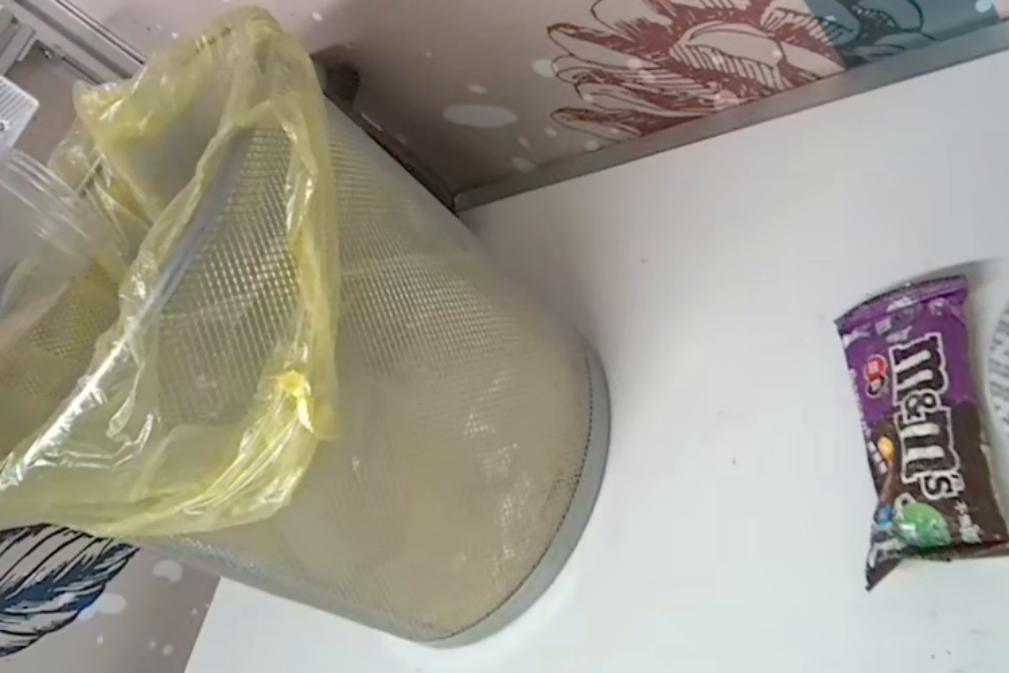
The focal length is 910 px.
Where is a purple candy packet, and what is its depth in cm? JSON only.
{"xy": [910, 364], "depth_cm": 39.4}
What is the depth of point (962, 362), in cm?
38.4
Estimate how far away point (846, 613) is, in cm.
38.3
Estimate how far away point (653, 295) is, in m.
0.56
